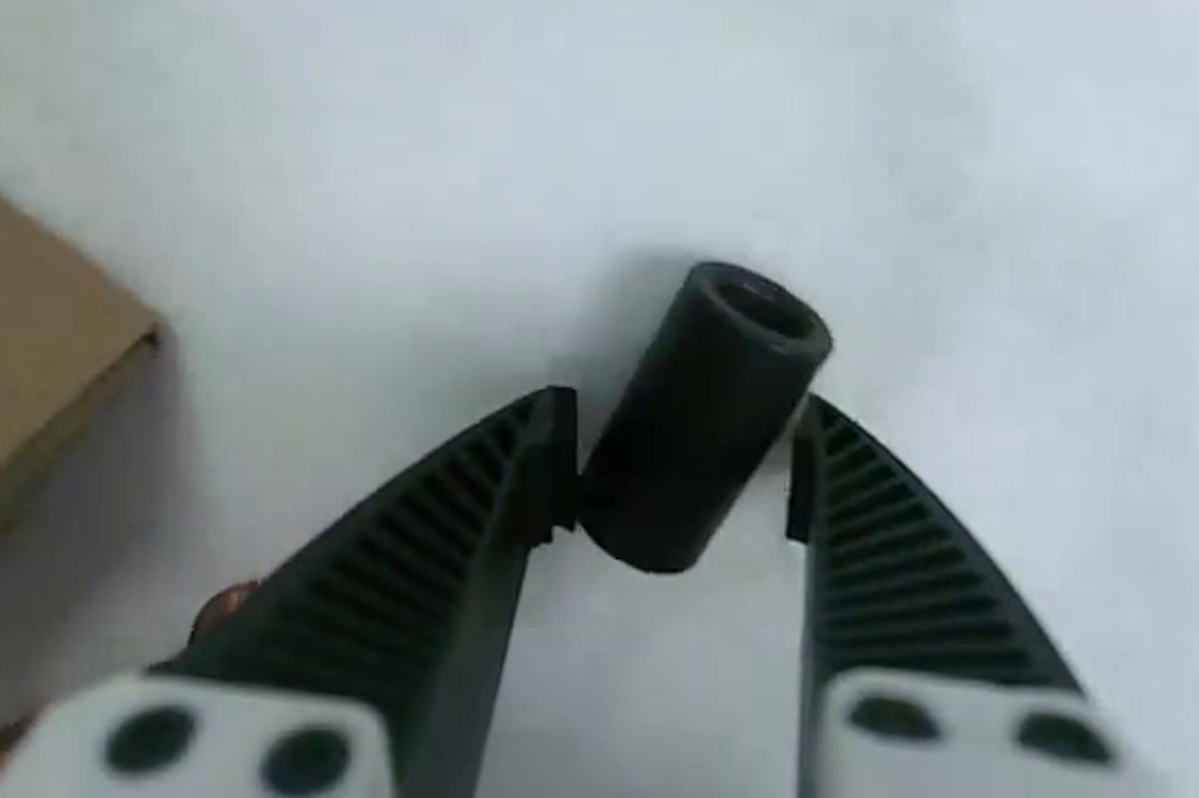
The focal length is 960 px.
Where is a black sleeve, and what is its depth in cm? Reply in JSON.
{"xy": [701, 418], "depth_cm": 11.3}
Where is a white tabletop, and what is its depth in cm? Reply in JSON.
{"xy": [957, 30], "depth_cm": 10.3}
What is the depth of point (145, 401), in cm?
12.7
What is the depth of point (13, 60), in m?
0.11
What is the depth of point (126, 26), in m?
0.11
